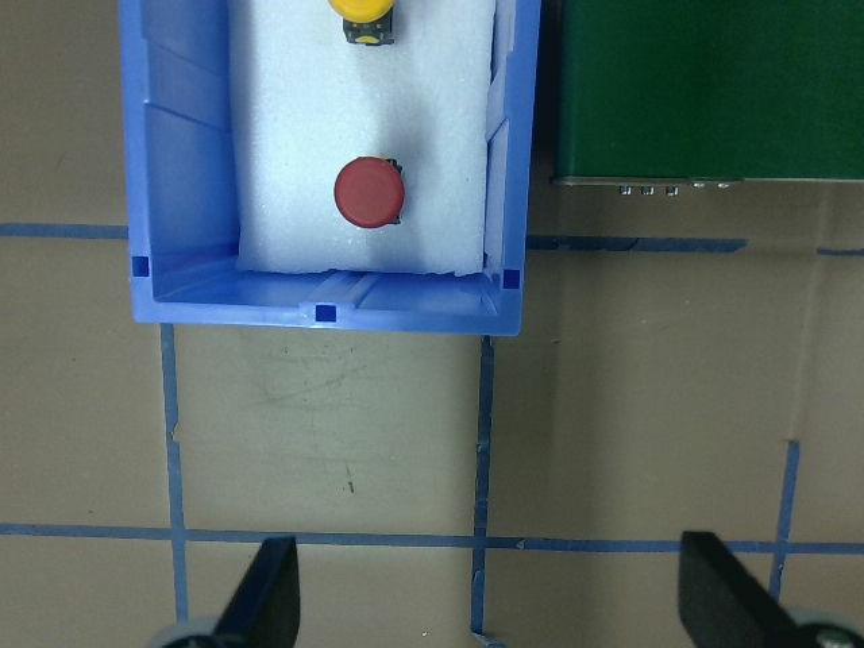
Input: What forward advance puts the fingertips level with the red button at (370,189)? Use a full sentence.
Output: The remaining forward travel before the fingers are even with the red button at (370,189) is 18.9 cm.
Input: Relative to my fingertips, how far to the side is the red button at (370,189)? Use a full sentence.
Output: Measured left/right from the fingertips, the red button at (370,189) sits 4.9 cm to the left.
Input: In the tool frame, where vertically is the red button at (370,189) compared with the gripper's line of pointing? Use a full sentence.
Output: The up/down move of the end effector in its own frame that lines it up with the red button at (370,189) is 11.0 cm up.
